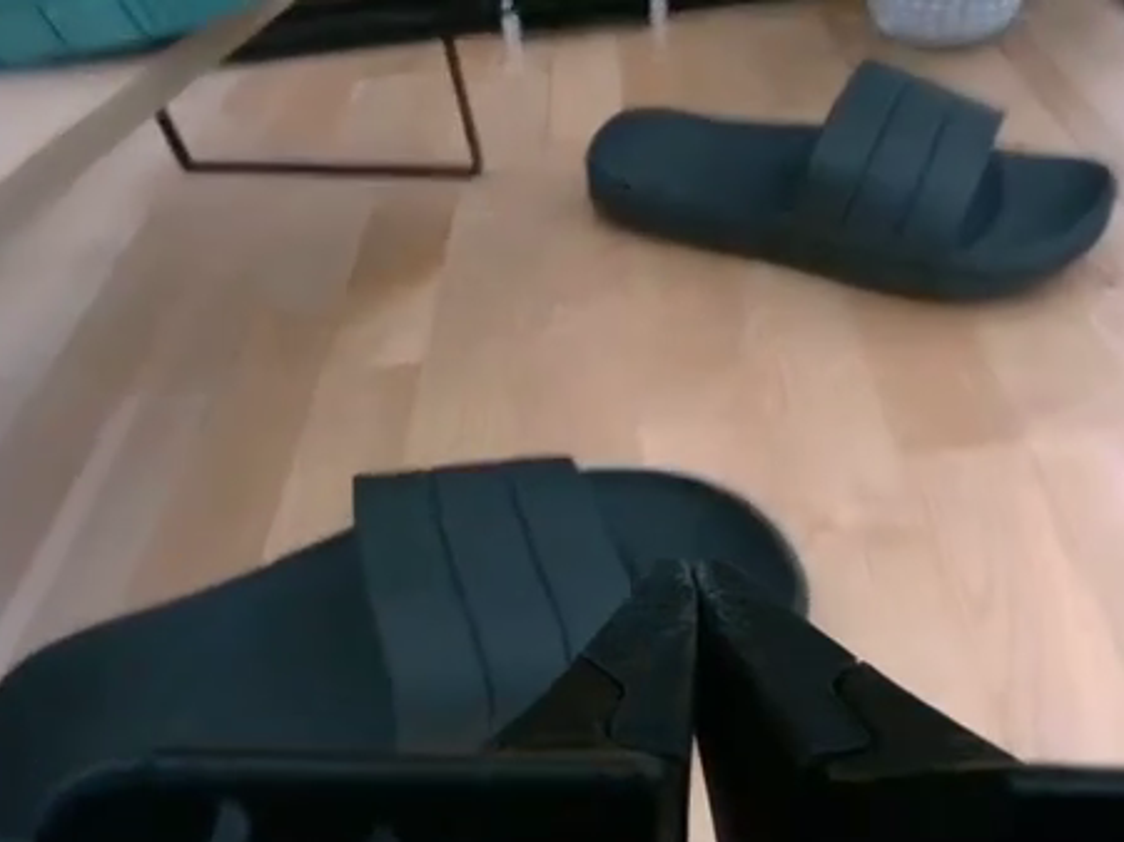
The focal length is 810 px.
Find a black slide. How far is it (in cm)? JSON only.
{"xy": [881, 200], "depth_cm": 32.8}
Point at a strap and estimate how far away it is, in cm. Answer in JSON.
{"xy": [494, 571], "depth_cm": 20.5}
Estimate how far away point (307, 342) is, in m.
0.37
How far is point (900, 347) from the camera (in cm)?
33.0
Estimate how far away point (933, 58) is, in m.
0.50
